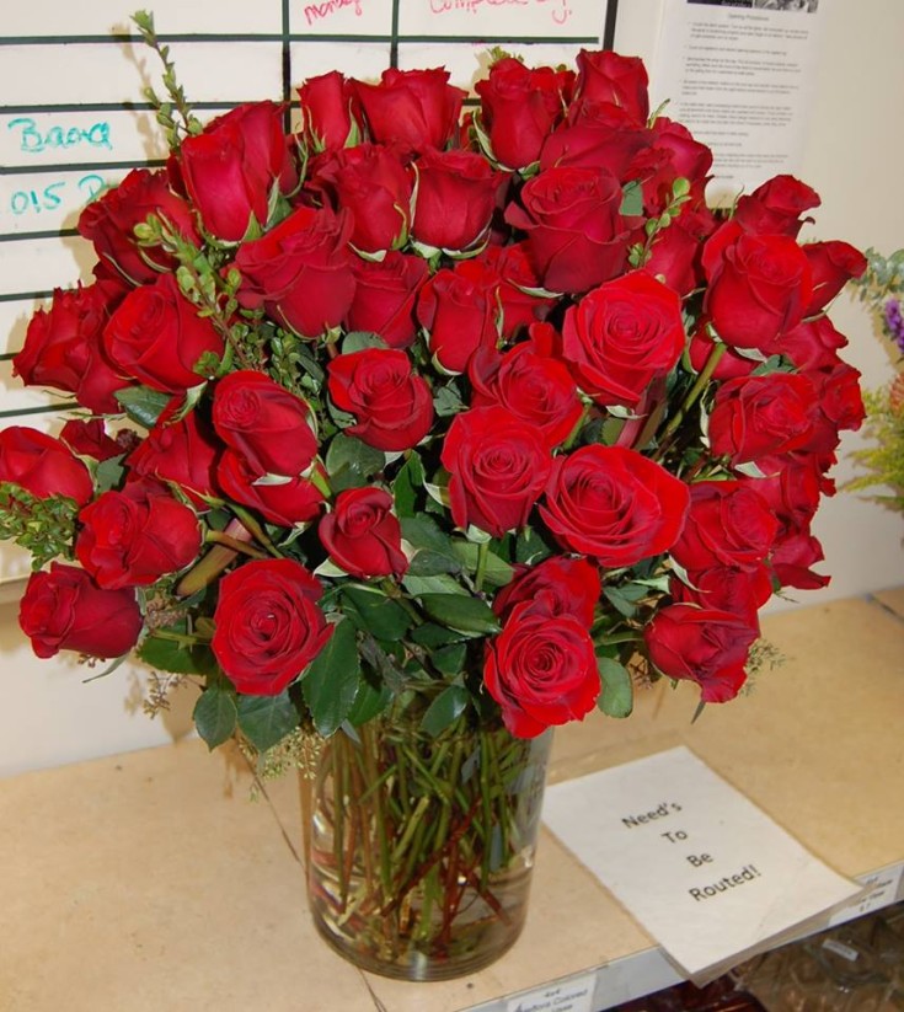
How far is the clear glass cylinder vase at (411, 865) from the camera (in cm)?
78.5
